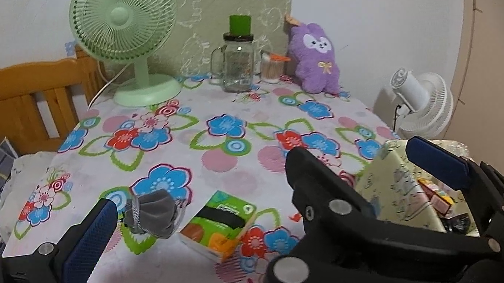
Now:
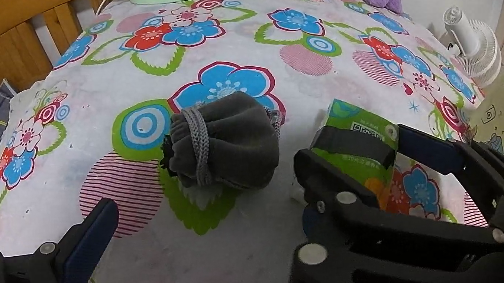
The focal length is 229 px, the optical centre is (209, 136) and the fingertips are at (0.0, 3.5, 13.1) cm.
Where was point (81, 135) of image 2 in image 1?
[79, 201]
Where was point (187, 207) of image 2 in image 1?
[132, 242]
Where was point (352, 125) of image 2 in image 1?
[218, 206]
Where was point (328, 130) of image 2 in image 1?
[205, 208]
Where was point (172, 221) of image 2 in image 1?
[124, 248]
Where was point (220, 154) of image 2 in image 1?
[144, 218]
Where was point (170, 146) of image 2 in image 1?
[124, 212]
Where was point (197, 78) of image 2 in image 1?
[147, 174]
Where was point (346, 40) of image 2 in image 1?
[260, 139]
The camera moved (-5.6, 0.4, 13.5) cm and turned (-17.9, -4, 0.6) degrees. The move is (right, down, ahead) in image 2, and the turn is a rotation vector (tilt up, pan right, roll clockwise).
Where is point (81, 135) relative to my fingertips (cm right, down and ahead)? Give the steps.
In image 1: (79, 201)
Lens distortion: too large to triangulate
Estimated depth ≈ 16.0 cm
Right of the camera ≈ -10.0 cm
Down from the camera ≈ -0.1 cm
Offset = (right, down, depth) - fingertips = (-10.0, -0.1, 16.0) - (0.0, 3.5, 13.1) = (-10.0, -3.6, 2.9) cm
Between the fingers? no
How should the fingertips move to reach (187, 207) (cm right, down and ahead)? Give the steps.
In image 1: (132, 242)
Lens distortion: too large to triangulate
Estimated depth ≈ 12.1 cm
Right of the camera ≈ -1.2 cm
Down from the camera ≈ 3.9 cm
Offset = (right, down, depth) - fingertips = (-1.2, 3.9, 12.1) - (0.0, 3.5, 13.1) = (-1.2, 0.4, -1.0) cm
Between the fingers? yes
